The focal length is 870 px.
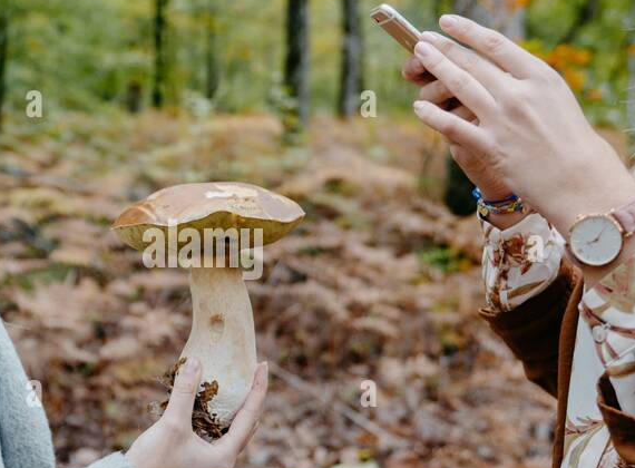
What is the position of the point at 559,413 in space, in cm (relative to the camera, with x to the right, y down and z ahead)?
(51, 39, 192)

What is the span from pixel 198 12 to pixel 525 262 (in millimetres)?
16474

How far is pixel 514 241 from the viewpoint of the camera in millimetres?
2083

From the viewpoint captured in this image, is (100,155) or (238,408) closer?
(238,408)

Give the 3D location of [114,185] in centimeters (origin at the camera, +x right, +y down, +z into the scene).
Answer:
(-171, -41, 722)

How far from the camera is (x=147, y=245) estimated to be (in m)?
1.82

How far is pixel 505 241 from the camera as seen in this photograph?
2.09 metres

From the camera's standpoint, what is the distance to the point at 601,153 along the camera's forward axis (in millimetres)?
1485

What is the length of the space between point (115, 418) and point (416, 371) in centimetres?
221

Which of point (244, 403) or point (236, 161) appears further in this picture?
point (236, 161)

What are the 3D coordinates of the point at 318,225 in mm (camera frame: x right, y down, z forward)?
(-11, -66, 7672)

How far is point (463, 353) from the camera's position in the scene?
6798 mm

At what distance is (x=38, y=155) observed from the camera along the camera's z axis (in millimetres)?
8262

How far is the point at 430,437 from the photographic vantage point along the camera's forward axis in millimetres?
5803

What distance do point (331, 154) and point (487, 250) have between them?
681 cm

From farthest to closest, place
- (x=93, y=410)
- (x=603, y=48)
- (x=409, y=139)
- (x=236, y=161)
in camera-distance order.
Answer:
(x=603, y=48), (x=409, y=139), (x=236, y=161), (x=93, y=410)

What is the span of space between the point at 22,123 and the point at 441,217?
5.85 meters

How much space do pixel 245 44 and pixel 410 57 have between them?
19232 mm

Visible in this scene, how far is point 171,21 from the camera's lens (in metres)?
18.9

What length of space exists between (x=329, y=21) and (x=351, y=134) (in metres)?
14.5

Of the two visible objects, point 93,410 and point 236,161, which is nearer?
point 93,410

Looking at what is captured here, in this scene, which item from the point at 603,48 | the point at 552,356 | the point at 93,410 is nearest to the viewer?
the point at 552,356

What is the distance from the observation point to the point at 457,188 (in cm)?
806
